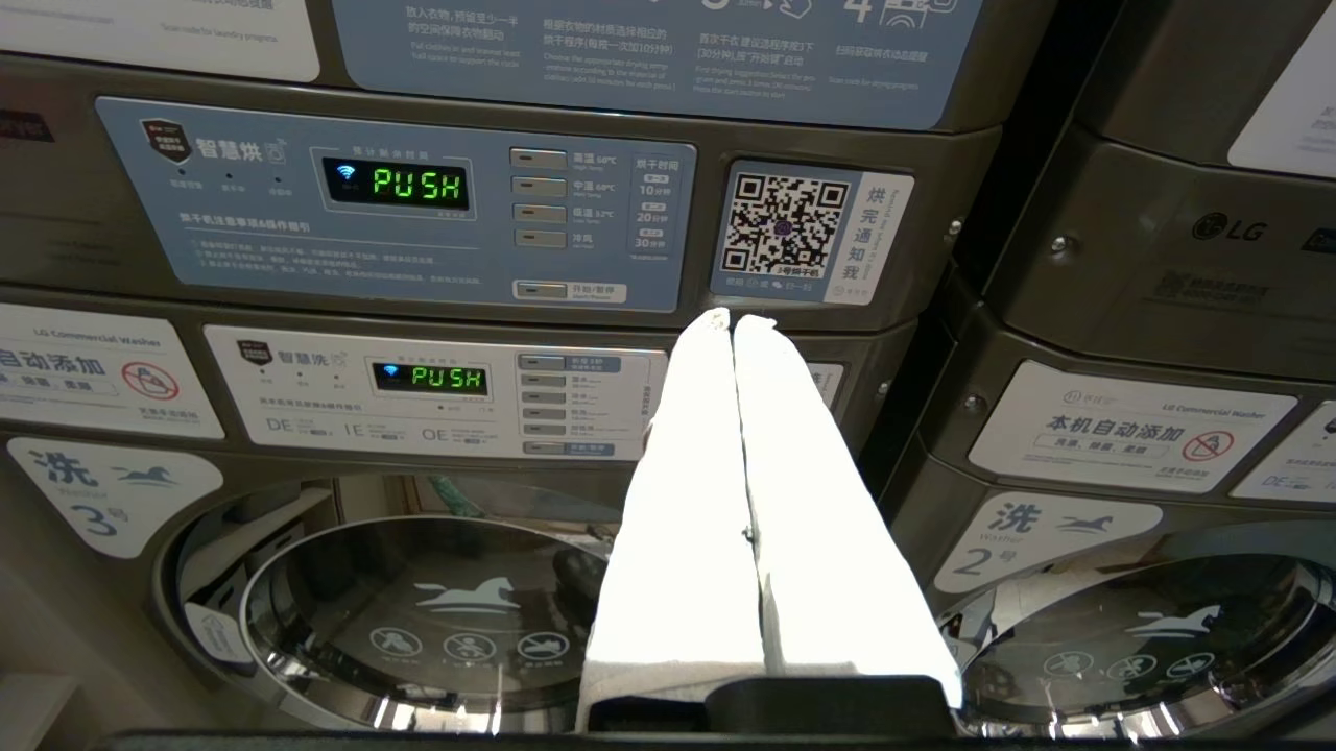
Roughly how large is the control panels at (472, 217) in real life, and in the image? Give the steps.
True size ≈ 28.0 cm
Edge pixels: (135, 190), (683, 234)
Size in the image = √((683 − 135)² + (234 − 190)²) = 550 px
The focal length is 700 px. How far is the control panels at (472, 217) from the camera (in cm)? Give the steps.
Distance from the camera = focal length × true size / size in the image = 700 × 28.0 / 550 = 35.6 cm
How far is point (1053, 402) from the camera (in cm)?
48.2
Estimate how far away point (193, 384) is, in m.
0.440
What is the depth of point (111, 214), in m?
0.358
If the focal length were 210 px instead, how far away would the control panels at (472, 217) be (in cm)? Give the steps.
Distance from the camera = focal length × true size / size in the image = 210 × 28.0 / 550 = 10.7 cm
